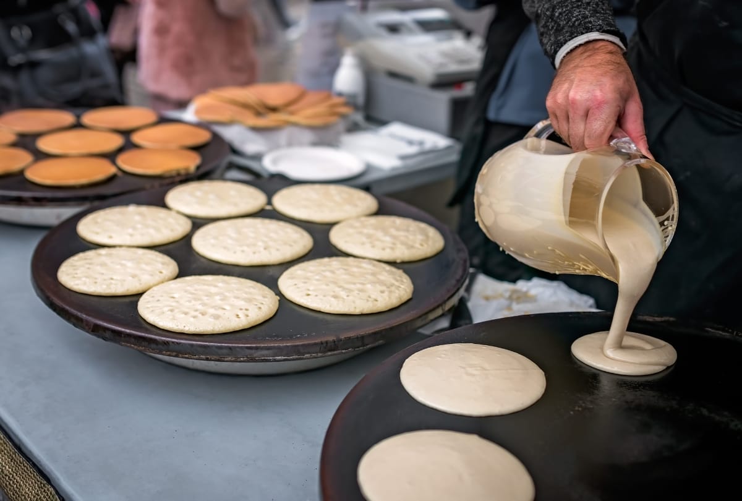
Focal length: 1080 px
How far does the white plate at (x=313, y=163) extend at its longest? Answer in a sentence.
The real-world length of the white plate at (x=313, y=163) comes to approximately 14.8 centimetres.
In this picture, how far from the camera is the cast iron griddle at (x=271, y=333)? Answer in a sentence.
Relative to the camera, the cast iron griddle at (x=271, y=333) sits at a depth of 99.8 centimetres.
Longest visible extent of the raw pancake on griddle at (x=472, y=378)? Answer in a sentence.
The length of the raw pancake on griddle at (x=472, y=378) is about 12.5 centimetres.
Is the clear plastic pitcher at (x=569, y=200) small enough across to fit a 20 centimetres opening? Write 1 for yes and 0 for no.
1
